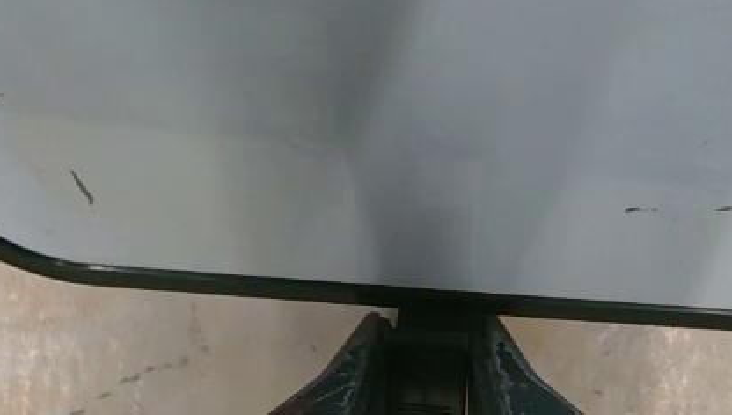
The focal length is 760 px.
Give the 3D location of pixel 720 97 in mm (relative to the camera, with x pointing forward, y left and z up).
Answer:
(84, -41, 13)

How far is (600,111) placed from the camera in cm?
8.9

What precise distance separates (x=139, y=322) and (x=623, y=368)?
0.319 feet

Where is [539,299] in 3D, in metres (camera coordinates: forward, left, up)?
(0.124, -0.029, -0.015)

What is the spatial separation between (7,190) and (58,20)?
3.7 cm

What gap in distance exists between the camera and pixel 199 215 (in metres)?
0.117

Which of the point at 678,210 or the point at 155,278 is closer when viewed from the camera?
the point at 678,210

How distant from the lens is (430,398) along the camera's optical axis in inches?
5.08

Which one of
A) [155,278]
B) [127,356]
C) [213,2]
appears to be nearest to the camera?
[213,2]

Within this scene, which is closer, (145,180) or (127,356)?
(145,180)

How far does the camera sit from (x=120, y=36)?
91mm

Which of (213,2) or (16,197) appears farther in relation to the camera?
(16,197)

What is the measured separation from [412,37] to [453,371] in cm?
6.3

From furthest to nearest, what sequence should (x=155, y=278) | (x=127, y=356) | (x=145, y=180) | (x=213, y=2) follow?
1. (x=127, y=356)
2. (x=155, y=278)
3. (x=145, y=180)
4. (x=213, y=2)

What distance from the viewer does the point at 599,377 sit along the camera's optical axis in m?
0.149

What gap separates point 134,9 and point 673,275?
0.274 feet

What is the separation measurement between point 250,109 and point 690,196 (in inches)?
2.31

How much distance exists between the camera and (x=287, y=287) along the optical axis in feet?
0.428

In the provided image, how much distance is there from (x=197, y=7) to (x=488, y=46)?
32 mm

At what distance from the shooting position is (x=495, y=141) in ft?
0.314

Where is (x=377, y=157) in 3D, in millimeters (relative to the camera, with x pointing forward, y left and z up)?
(101, -2, 7)

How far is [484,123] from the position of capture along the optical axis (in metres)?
0.094

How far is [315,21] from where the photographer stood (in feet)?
0.280
